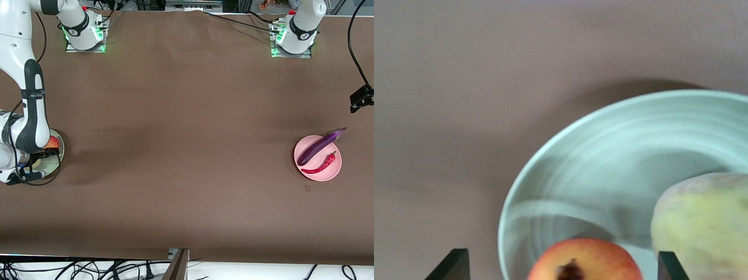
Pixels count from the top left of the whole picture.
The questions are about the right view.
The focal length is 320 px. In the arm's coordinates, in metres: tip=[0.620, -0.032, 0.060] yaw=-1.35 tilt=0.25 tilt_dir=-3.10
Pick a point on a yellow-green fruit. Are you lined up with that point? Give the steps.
Yellow-green fruit: at (732, 233)
Where the gripper would land: (573, 204)
Offset right in the picture ≈ 0.081 m
Offset up in the picture ≈ 0.016 m (measured parallel to the ground, though from here the point appears below the landing spot)
Picture right, in the arm's axes = (cos(yaw), sin(yaw)) = (cos(-1.35), sin(-1.35)) = (0.219, -0.976)
Picture up, in the arm's axes = (-sin(yaw), cos(yaw)) = (0.976, 0.219)
Move = offset right × picture right + offset up × picture up = 0.081 × (0.219, -0.976) + 0.016 × (0.976, 0.219) = (0.033, -0.076) m
New position = tip + move = (0.620, -0.032) + (0.033, -0.076) = (0.653, -0.108) m
Distance to move = √(0.033² + (-0.076)²) = 0.083 m
Lined up (within 0.02 m)? 0.083 ≥ 0.02, so no
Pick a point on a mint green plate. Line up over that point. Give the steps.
Mint green plate: at (595, 164)
Where the gripper would land: (573, 204)
Offset right in the picture ≈ 0.015 m
Offset up in the picture ≈ 0.028 m
Picture right, in the arm's axes = (cos(yaw), sin(yaw)) = (cos(-1.35), sin(-1.35)) = (0.219, -0.976)
Picture up, in the arm's axes = (-sin(yaw), cos(yaw)) = (0.976, 0.219)
Move = offset right × picture right + offset up × picture up = 0.015 × (0.219, -0.976) + 0.028 × (0.976, 0.219) = (0.031, -0.009) m
New position = tip + move = (0.620, -0.032) + (0.031, -0.009) = (0.651, -0.041) m
Distance to move = √(0.031² + (-0.009)²) = 0.032 m
Lined up before moving (within 0.02 m)? 0.032 ≥ 0.02, so no
